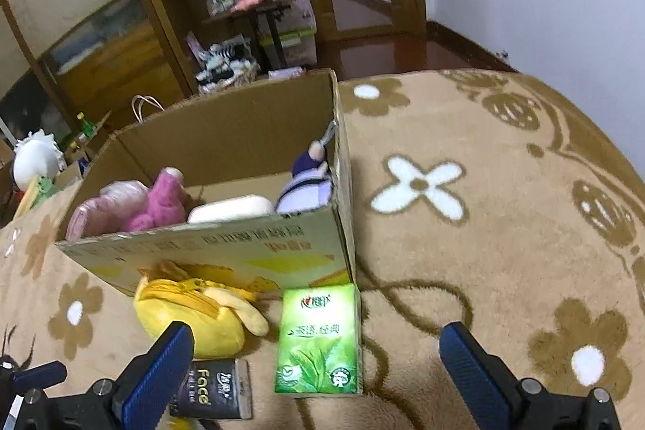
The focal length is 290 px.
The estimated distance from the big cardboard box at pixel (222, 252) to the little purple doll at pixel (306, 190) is 67 millimeters.
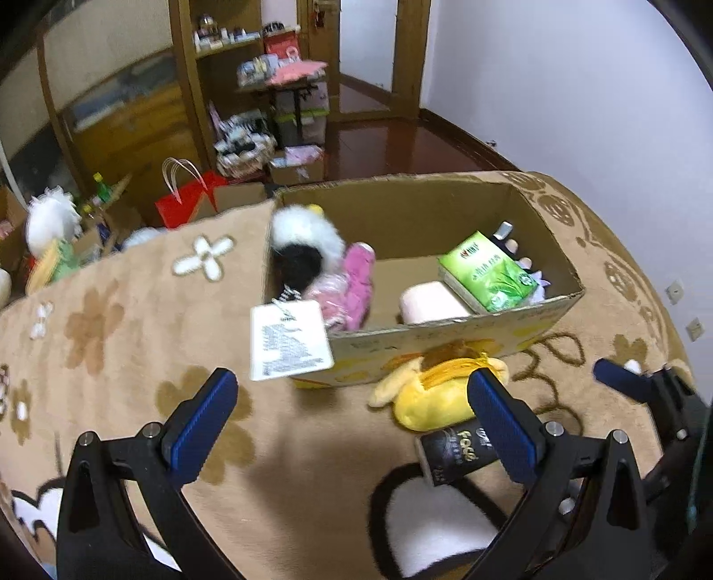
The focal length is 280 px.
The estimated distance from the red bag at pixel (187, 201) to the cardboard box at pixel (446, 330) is 800 millimeters.
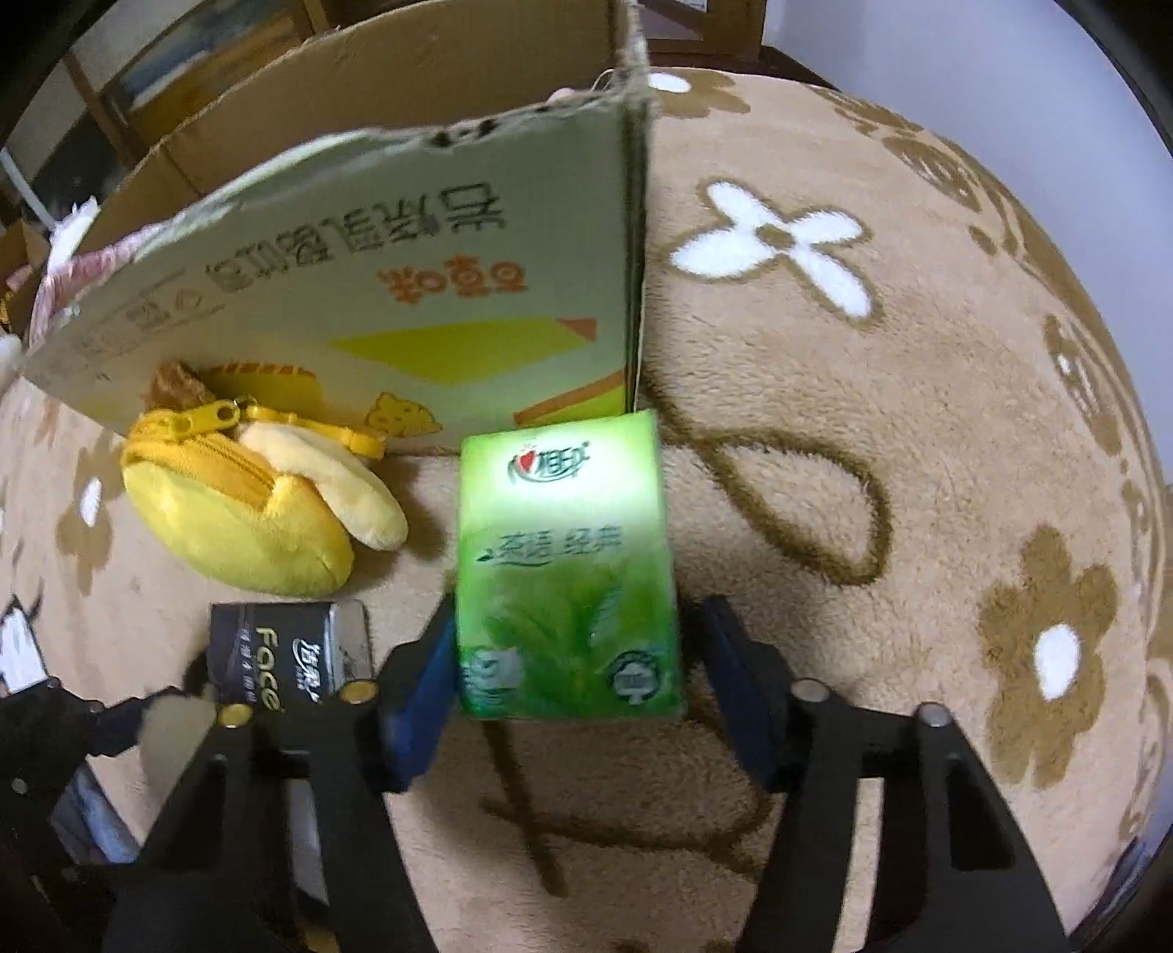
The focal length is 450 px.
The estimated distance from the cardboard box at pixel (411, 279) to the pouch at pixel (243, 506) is 64 millimeters.
